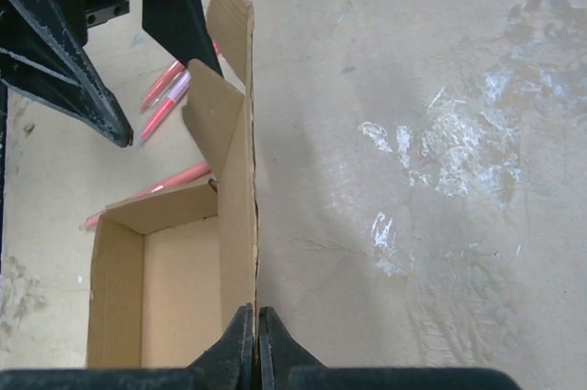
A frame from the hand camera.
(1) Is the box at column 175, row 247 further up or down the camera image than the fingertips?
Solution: up
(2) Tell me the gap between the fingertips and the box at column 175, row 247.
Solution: 8 inches
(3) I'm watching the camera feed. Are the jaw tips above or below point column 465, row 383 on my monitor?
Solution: above
